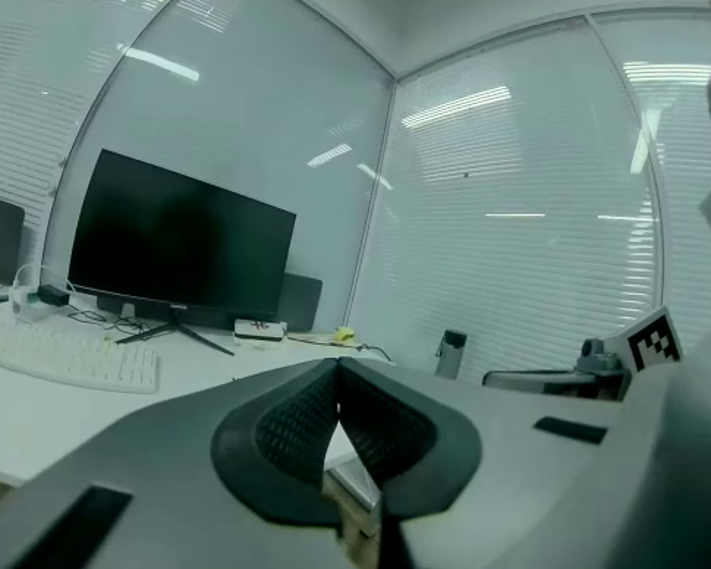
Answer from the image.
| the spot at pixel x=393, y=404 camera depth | 2.8 in |
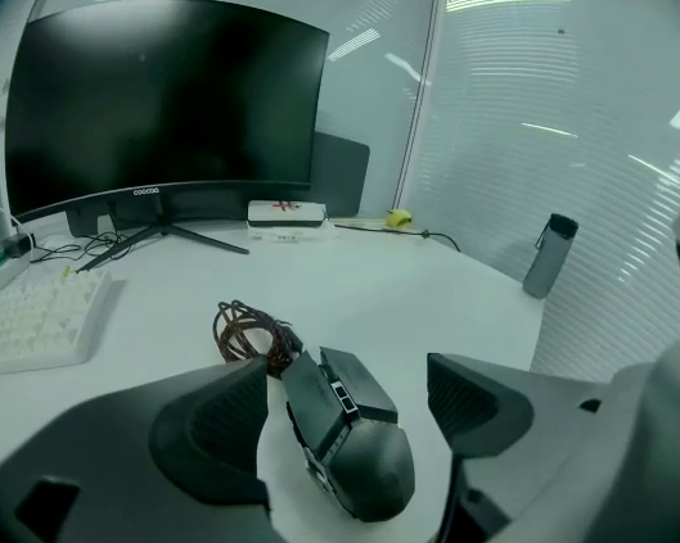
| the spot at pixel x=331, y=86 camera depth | 16.9 in |
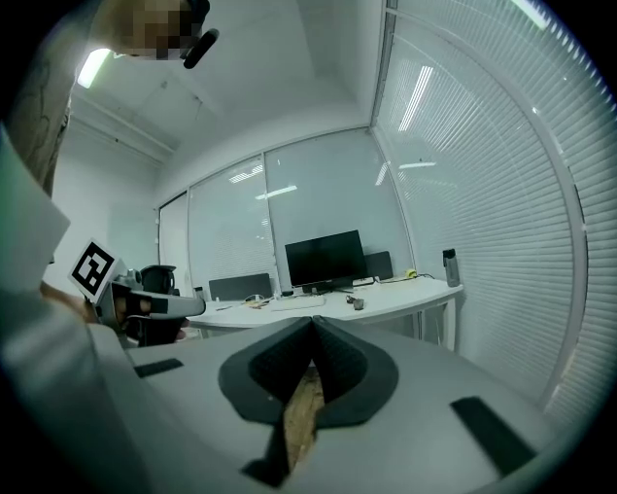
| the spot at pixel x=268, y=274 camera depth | 54.3 in |
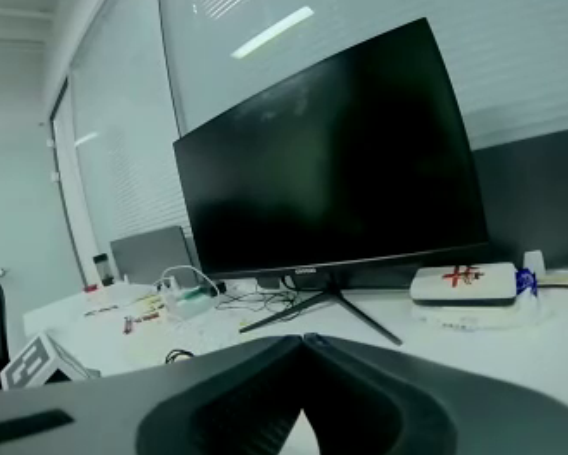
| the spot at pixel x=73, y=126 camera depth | 61.1 in |
